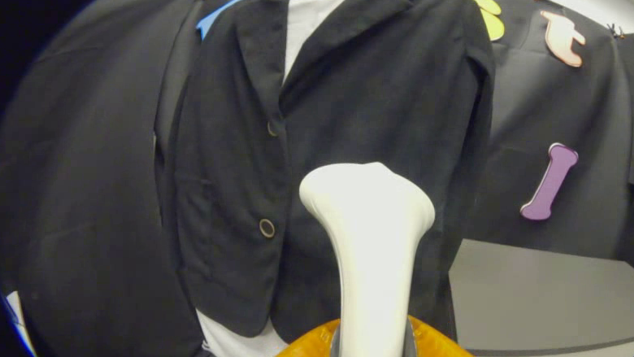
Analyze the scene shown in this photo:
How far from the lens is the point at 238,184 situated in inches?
11.79

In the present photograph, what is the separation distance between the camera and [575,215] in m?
0.537

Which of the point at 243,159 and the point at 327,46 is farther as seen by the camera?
the point at 243,159

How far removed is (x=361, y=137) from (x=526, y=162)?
0.638 m

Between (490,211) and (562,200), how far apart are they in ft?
0.908

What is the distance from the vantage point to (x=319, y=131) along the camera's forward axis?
0.889 ft

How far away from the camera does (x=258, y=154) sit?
0.293m

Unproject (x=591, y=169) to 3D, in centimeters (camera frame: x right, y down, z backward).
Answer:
(85.6, -8.7, -48.7)

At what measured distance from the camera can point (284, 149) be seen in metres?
0.279

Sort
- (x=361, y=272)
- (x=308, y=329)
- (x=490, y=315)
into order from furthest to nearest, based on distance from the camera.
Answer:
(x=308, y=329) → (x=490, y=315) → (x=361, y=272)

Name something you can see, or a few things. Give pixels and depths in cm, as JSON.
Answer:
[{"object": "grey cabinet", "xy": [549, 302], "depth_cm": 20.7}, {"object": "black jacket", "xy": [345, 106], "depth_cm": 26.3}, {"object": "white garment steamer", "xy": [370, 285], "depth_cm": 11.2}]

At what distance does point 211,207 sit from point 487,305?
0.373 metres

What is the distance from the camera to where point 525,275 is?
0.939 feet

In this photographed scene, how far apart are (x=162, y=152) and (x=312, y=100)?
874 millimetres

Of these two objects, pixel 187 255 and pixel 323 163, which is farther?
pixel 187 255

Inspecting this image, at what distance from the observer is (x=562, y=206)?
22.04 inches

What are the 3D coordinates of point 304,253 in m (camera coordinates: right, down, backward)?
(-0.016, 0.091, -0.273)

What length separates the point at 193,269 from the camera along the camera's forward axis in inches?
12.90
